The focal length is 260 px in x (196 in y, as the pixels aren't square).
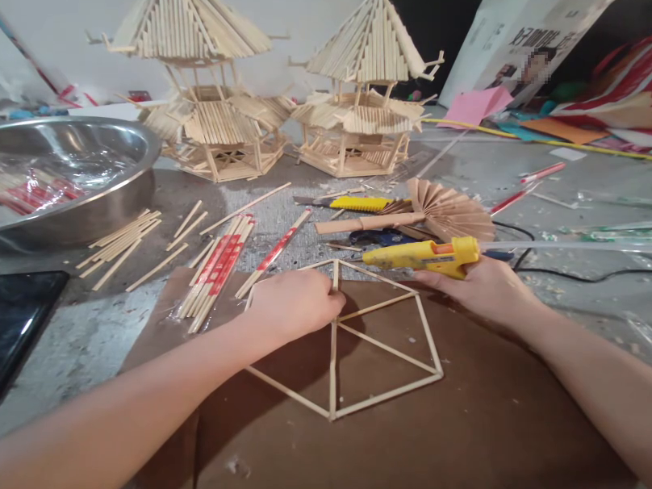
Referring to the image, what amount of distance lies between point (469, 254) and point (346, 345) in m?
0.156

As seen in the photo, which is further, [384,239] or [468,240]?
[384,239]

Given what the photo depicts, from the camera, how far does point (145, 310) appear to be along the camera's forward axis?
0.258m

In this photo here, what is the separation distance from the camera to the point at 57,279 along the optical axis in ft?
0.900

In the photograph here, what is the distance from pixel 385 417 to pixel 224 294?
8.08 inches

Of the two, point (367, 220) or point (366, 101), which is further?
point (366, 101)

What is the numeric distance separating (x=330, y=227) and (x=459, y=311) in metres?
0.184

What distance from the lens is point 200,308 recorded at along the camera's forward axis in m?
0.257

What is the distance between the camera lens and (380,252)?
0.262 m

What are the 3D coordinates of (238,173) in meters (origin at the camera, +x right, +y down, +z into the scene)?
(-0.152, -0.165, 0.444)

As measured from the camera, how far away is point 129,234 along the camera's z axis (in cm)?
33.0

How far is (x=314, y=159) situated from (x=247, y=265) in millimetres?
307

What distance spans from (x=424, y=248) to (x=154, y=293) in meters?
0.291

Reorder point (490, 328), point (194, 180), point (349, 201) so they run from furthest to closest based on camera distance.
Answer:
point (194, 180), point (349, 201), point (490, 328)

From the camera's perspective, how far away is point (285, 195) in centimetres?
41.5

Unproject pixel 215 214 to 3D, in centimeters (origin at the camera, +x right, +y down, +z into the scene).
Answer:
(-16.3, -5.9, 37.1)

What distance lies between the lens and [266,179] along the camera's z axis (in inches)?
17.68

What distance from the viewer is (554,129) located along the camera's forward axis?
63.2cm

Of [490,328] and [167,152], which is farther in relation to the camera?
[167,152]

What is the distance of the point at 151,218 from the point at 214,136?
17.6cm

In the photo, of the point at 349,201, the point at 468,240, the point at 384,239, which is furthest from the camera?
the point at 349,201

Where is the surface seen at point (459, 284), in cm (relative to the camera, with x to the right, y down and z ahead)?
(12.0, 4.8, 23.5)

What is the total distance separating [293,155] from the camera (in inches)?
19.96
